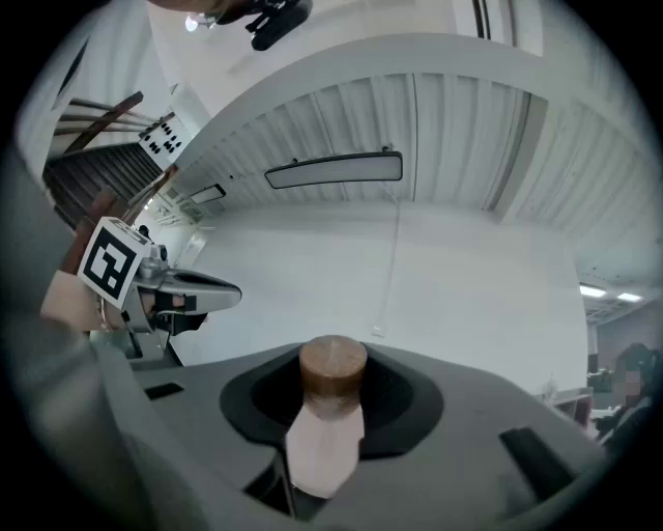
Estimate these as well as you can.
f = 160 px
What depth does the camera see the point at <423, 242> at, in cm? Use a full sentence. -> Along the camera's viewing axis, the point at <423, 242> is 120.7 cm out.
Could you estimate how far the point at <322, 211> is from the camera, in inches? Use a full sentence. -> The z-distance from the camera to the point at <322, 211> is 71.5 in.
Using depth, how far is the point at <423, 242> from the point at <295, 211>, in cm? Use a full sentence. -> Measured in 3D, the distance from the point at <423, 242> to the point at <295, 211> is 157.1 cm.
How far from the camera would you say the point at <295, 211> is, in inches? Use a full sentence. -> The camera is separated from the point at <295, 211> by 78.7 in.
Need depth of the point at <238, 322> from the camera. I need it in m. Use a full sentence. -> The point at <238, 322> sits 1.400 m from the camera.
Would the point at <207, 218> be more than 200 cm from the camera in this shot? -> yes
